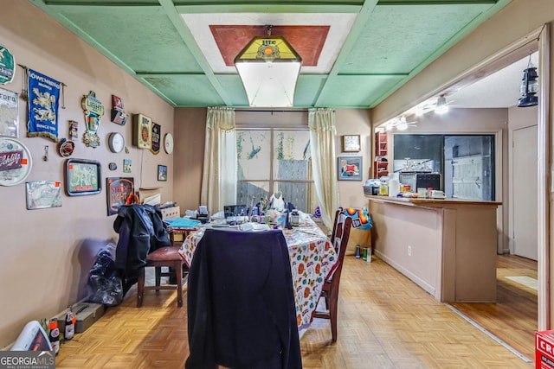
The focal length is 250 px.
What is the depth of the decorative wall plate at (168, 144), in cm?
409.8
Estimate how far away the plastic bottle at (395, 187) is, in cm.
358.4
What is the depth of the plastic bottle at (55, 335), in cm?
172.6
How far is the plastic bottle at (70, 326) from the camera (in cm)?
189.5
